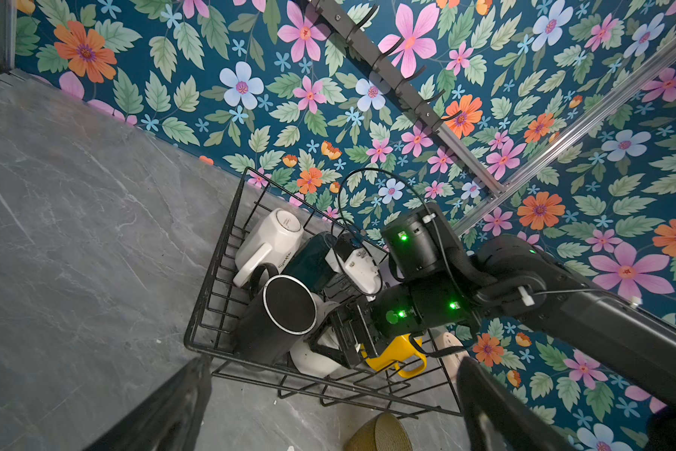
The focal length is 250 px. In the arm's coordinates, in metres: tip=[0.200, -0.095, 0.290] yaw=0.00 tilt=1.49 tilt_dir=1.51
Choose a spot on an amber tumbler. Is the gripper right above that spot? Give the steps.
Amber tumbler: at (376, 433)
Where the gripper would land: below the picture
Gap right in the picture: about 0.229 m
Gap up in the picture: about 0.091 m
Picture right, in the arm's axes = (cos(yaw), sin(yaw)) = (cos(0.00), sin(0.00)) = (1.000, 0.000)
Picture up, in the arm's axes = (-sin(yaw), cos(yaw)) = (0.000, 1.000)
Move = gap right * picture right + gap up * picture up = 0.229 * (1.000, 0.000) + 0.091 * (0.000, 1.000) = (0.229, 0.091) m
Target = tip + move = (0.200, -0.095) + (0.229, 0.091) = (0.429, -0.004) m
Length of the move = sqrt(0.229^2 + 0.091^2) = 0.246 m
Lined up (within 0.02 m)? 0.246 >= 0.02, so no
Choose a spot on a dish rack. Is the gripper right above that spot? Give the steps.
Dish rack: at (217, 254)
Where the gripper would land: below the picture
Gap right in the picture: about -0.051 m
Gap up in the picture: about 0.188 m
Picture right, in the arm's axes = (cos(yaw), sin(yaw)) = (cos(0.00), sin(0.00)) = (1.000, 0.000)
Picture up, in the arm's axes = (-sin(yaw), cos(yaw)) = (0.000, 1.000)
Move = gap right * picture right + gap up * picture up = -0.051 * (1.000, 0.000) + 0.188 * (0.000, 1.000) = (-0.051, 0.188) m
Target = tip + move = (0.200, -0.095) + (-0.051, 0.188) = (0.149, 0.093) m
Length of the move = sqrt((-0.051)^2 + 0.188^2) = 0.195 m
Lined up (within 0.02 m)? 0.195 >= 0.02, so no
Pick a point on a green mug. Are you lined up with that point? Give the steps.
Green mug: at (308, 254)
Where the gripper would land: below the picture
Gap right in the picture: about 0.077 m
Gap up in the picture: about 0.296 m
Picture right, in the arm's axes = (cos(yaw), sin(yaw)) = (cos(0.00), sin(0.00)) = (1.000, 0.000)
Picture up, in the arm's axes = (-sin(yaw), cos(yaw)) = (0.000, 1.000)
Move = gap right * picture right + gap up * picture up = 0.077 * (1.000, 0.000) + 0.296 * (0.000, 1.000) = (0.077, 0.296) m
Target = tip + move = (0.200, -0.095) + (0.077, 0.296) = (0.277, 0.201) m
Length of the move = sqrt(0.077^2 + 0.296^2) = 0.306 m
Lined up (within 0.02 m)? 0.306 >= 0.02, so no
